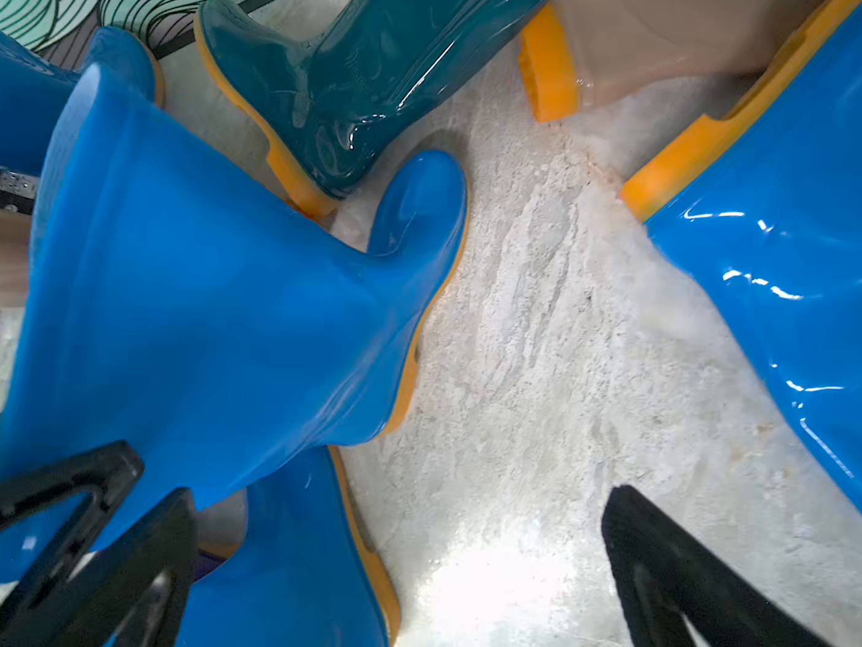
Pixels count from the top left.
How much should the hand move in the plane normal to the approach direction to point right at the bright blue boot at (795, 200) (centimetres)? Return JSON. Positive means right and up.
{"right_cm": 25.0, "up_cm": 1.3}

Along the approach direction, how far is the bright blue boot at (795, 200) past the fingertips (centimetres)? Return JSON.
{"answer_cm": 19.0}

